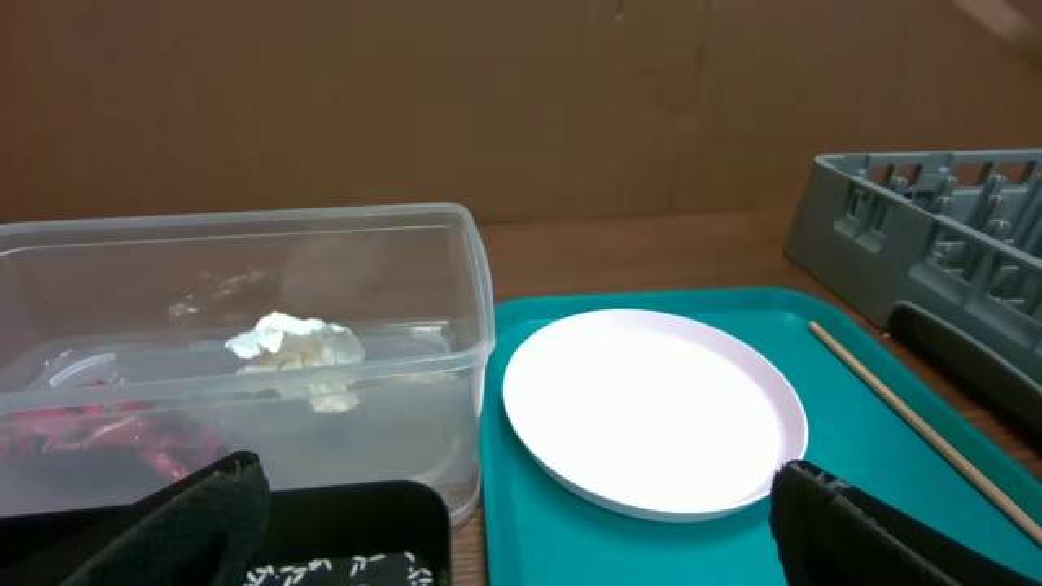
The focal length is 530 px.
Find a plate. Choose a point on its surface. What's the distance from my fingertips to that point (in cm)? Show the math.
Where the fingertips would meet: at (517, 481), depth: about 9.5 cm
Plate: at (656, 415), depth: about 33.9 cm
Ahead = object depth - fingertip depth = 33.9 - 9.5 = 24.4 cm
Right of the fingertips: about 8.7 cm
Down from the fingertips: about 4.4 cm
Distance = sqrt(ahead^2 + right^2 + down^2) = sqrt(24.4^2 + 8.7^2 + 4.4^2) = 26.3 cm
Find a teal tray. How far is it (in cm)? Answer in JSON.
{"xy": [562, 542], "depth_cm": 26.6}
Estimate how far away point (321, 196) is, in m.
0.576
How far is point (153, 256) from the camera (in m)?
0.365
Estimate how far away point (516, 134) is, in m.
0.576
